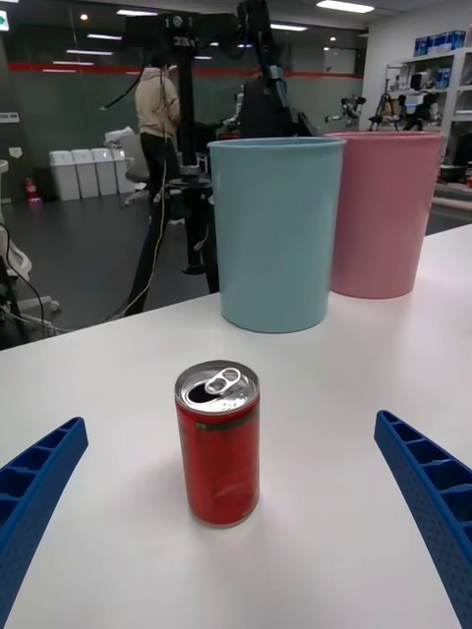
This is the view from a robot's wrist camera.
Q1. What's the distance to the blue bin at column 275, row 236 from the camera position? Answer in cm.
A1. 43.4 cm

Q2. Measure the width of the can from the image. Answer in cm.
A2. 4.9 cm

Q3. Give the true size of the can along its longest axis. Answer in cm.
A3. 11.1 cm

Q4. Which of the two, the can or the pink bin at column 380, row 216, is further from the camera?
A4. The pink bin

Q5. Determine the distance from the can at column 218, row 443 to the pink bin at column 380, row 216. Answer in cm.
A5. 41.8 cm

